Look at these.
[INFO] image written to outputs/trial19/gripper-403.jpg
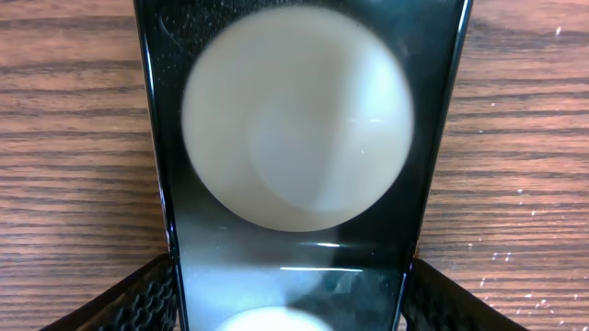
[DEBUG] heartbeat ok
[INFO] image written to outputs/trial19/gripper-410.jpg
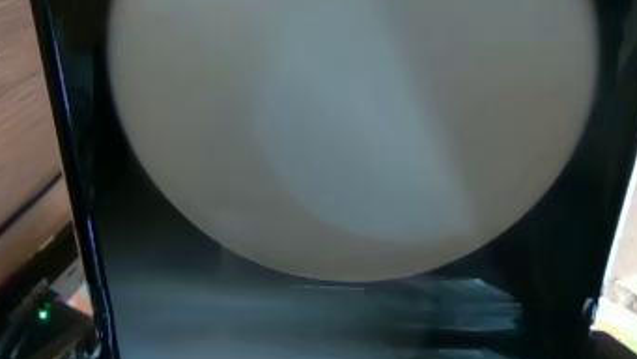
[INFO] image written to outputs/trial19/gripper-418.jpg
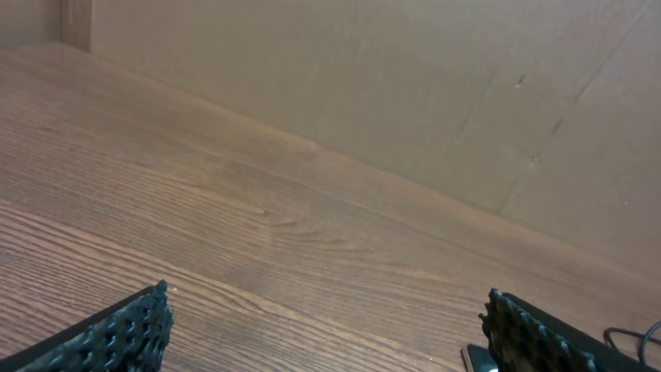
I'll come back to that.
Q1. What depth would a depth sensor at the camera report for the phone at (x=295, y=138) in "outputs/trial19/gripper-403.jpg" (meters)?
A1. approx. 0.074 m

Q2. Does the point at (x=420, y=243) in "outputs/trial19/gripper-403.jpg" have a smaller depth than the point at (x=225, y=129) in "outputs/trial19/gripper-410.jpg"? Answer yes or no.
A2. no

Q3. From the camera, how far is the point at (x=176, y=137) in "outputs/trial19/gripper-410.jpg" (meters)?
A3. approx. 0.074 m

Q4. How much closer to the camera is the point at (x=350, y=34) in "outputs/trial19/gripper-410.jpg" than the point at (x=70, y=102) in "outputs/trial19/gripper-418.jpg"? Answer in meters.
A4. 0.379 m

